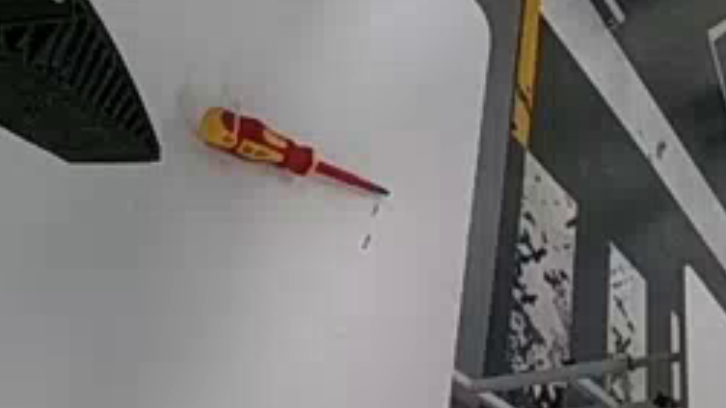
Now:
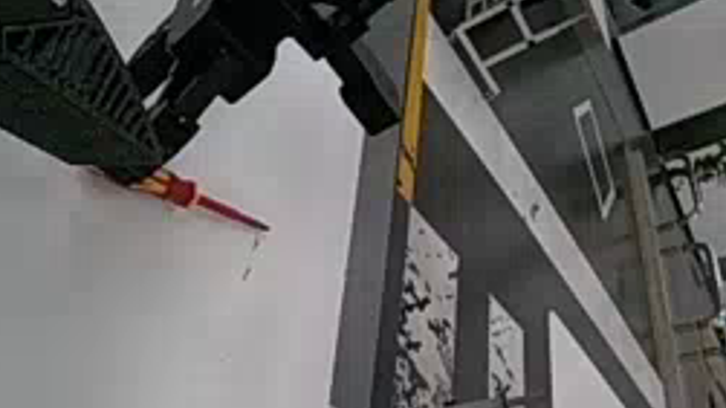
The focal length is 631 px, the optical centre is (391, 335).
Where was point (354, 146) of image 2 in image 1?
[475, 99]
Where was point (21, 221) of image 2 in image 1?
[143, 201]
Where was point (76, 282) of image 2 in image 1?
[198, 261]
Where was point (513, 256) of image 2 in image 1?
[636, 200]
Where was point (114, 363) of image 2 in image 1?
[237, 343]
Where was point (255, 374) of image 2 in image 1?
[377, 349]
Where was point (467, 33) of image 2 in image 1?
out of view
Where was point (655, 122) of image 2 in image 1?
out of view
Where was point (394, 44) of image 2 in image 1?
out of view
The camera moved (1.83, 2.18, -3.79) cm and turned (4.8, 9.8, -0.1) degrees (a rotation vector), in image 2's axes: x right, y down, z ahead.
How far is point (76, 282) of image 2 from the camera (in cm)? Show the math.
In image 1: (198, 261)
Lens distortion: small
With the camera's turn undone = (198, 261) rotated by (-4.8, -9.8, 0.1) degrees = (74, 311)
Parallax in y = 311 - 282 = 29 px
Pixels from centre = 311 - 335 = -24 px
Depth = (focal length · move down - pixels from centre · move ahead) / parallax = (631 · 2.18 - (-24) · (-3.79)) / 29 = (1375.58 - 90.96) / 29 = 1284.62 / 29 = 44.3 cm
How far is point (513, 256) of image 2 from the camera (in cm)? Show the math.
In image 1: (636, 200)
Lens distortion: small
With the camera's turn undone = (636, 200) rotated by (-4.8, -9.8, 0.1) degrees = (516, 260)
Parallax in y = 260 - 256 = 4 px, too small to triangulate
Estimated depth ≈ 351.9 cm
